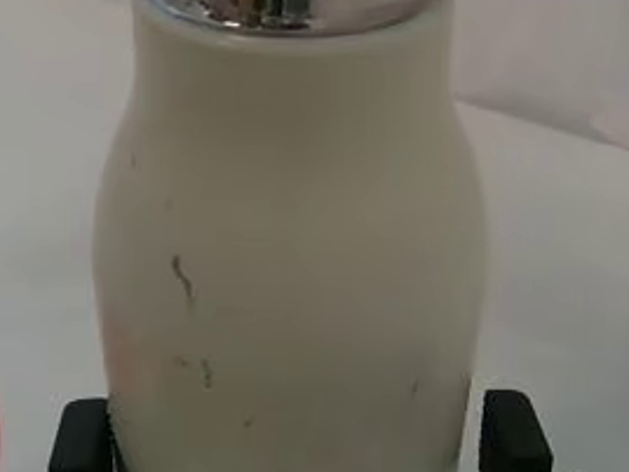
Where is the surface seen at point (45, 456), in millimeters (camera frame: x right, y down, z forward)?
(-93, 76, 325)

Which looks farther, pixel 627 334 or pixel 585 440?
pixel 627 334

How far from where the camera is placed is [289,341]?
0.424ft

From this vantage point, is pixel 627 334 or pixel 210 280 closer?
pixel 210 280

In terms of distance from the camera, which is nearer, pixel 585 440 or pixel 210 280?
pixel 210 280

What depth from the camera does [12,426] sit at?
0.335 meters

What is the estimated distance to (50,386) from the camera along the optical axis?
1.154ft

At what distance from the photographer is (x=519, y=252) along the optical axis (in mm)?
423

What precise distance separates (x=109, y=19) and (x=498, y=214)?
0.333 m

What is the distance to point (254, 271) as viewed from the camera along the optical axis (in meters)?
0.125

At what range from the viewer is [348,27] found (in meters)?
0.113

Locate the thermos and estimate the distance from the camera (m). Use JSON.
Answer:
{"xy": [292, 250], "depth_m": 0.124}

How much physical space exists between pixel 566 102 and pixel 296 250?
1.309 ft

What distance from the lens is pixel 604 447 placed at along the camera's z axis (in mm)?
333

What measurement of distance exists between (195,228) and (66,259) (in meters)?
0.305

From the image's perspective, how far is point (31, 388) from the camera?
1.150 ft

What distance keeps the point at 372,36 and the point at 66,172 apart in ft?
1.263

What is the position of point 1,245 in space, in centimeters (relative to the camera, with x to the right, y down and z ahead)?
(-14.5, 0.4, 42.4)
